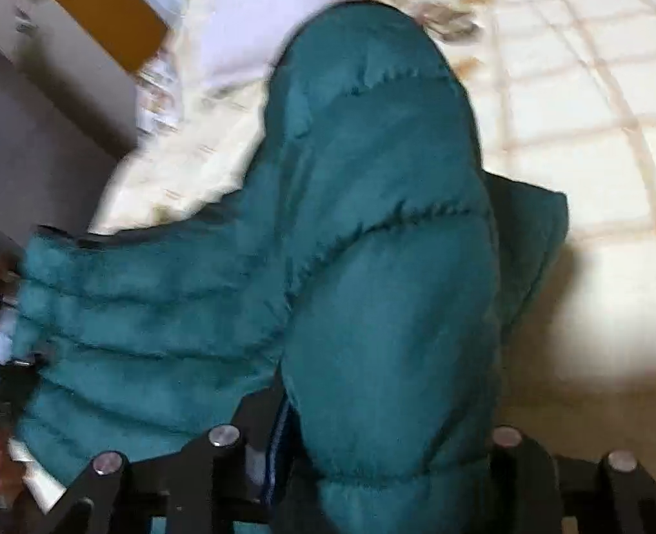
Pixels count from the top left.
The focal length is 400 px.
### please estimate depth for the point at <89, 183>
No need to be exact.
138 cm.

### Work out how far the point at <642, 82> is from the camera's viewpoint. No need to be exact.
22 cm.

### Along the viewing direction, how far away is the jacket at <377, 232>? No need to be exact.
8 cm.

### Quick one: depth of the point at <393, 180>? No need to be exact.
9 cm.

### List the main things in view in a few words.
Teal quilted garment, black gripper jaws, light patterned fabric.

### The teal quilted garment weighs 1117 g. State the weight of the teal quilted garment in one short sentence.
The teal quilted garment weighs 1117 g.

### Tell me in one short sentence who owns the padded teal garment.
The photo can't show who owns it.

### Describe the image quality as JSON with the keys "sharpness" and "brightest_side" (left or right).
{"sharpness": "somewhat soft", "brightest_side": "right"}

